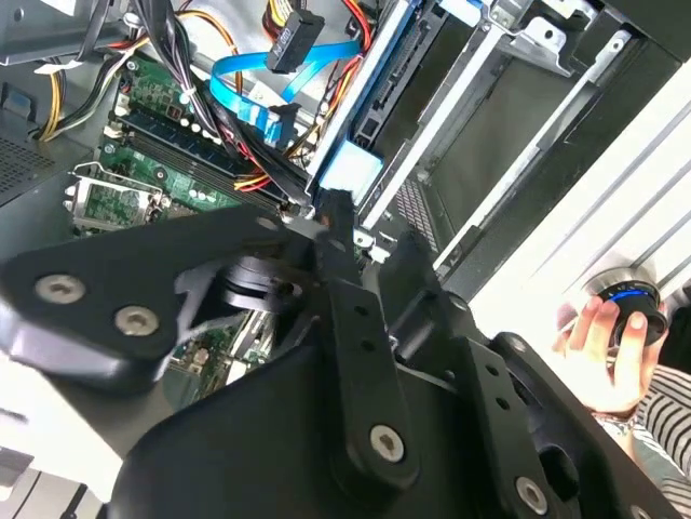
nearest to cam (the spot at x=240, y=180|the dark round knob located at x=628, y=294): spot at x=240, y=180
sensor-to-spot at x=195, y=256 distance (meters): 0.087
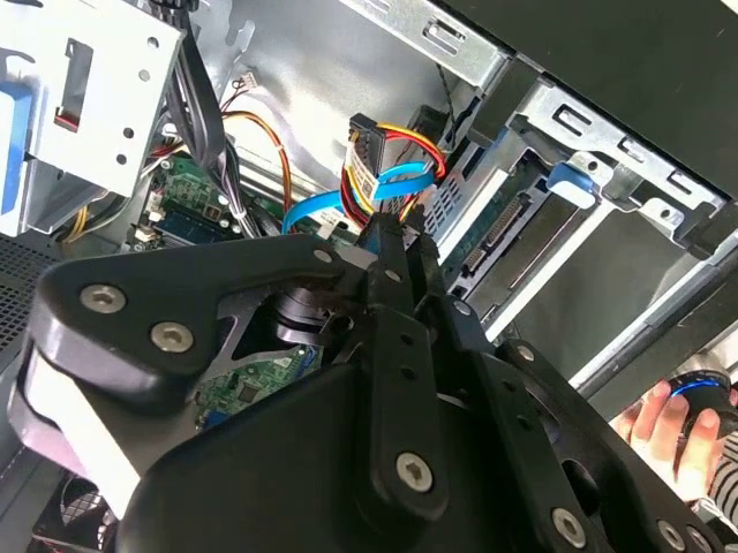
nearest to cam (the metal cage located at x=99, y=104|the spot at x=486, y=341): spot at x=486, y=341
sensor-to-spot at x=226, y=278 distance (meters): 0.089
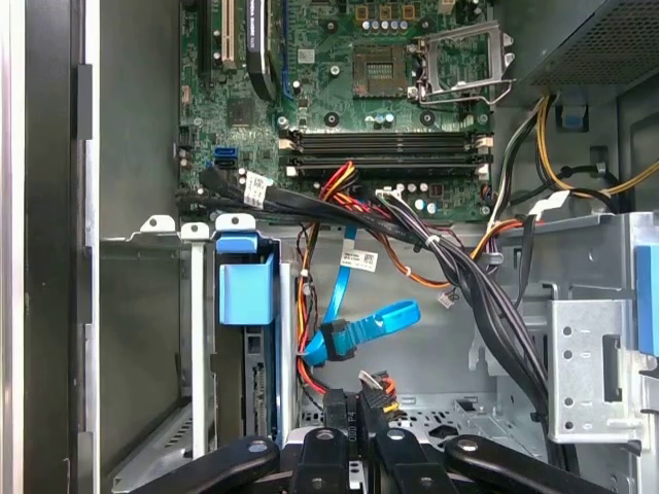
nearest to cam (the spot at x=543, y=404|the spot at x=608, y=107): spot at x=543, y=404
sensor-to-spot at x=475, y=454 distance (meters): 0.105
